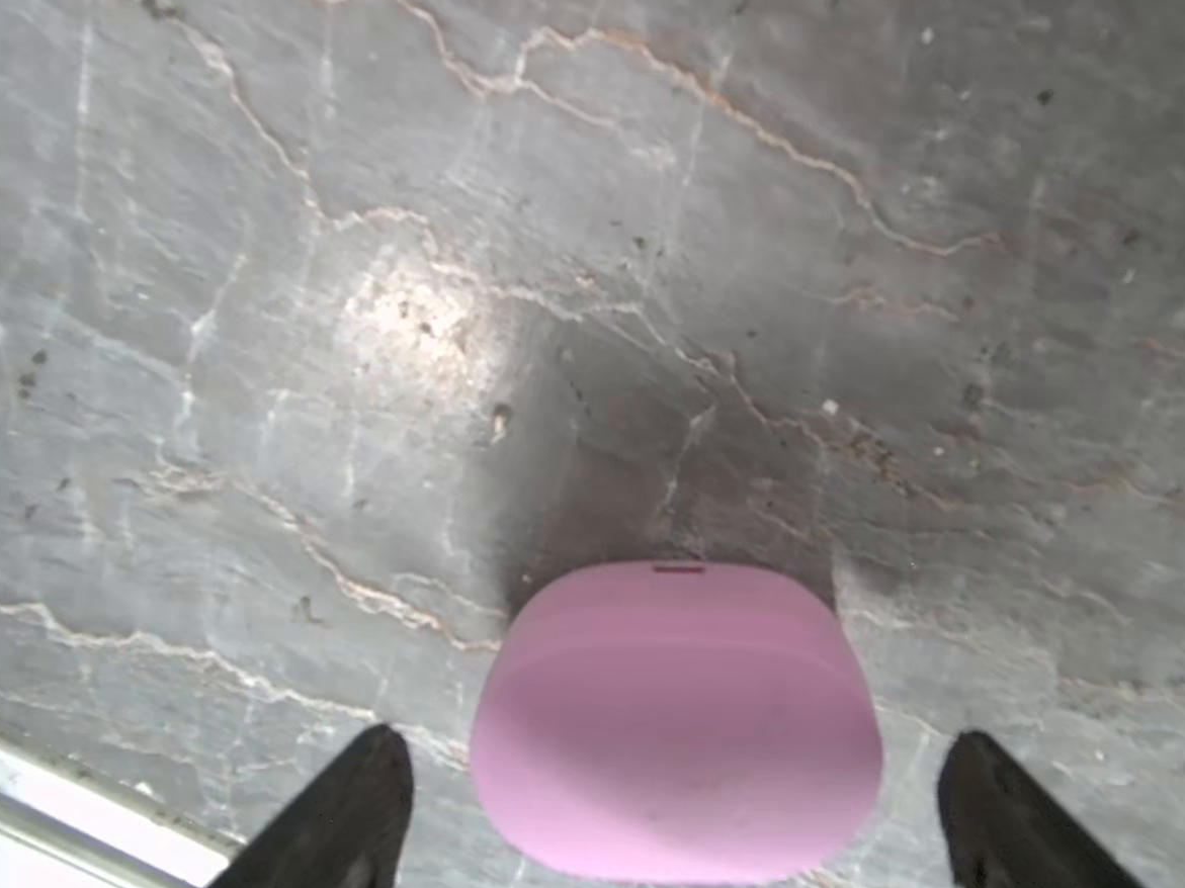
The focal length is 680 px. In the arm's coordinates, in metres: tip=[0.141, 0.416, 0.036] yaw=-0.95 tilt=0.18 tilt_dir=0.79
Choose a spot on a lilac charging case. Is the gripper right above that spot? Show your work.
Lilac charging case: at (674, 732)
Going straight down, the gripper lands at: (672, 761)
Error right in the picture ≈ 0.001 m
Error up in the picture ≈ 0.008 m
Picture right, in the arm's axes = (cos(yaw), sin(yaw)) = (cos(-0.95), sin(-0.95)) = (0.582, -0.813)
Picture up, in the arm's axes = (-sin(yaw), cos(yaw)) = (0.813, 0.582)
Move = error right · picture right + error up · picture up = 0.001 · (0.582, -0.813) + 0.008 · (0.813, 0.582) = (0.007, 0.004) m
Goal = tip + move = (0.141, 0.416) + (0.007, 0.004) = (0.148, 0.420) m
Length of the move = √(0.007² + 0.004²) = 0.008 m
Lined up (within 0.02 m)? 0.008 < 0.02, so yes
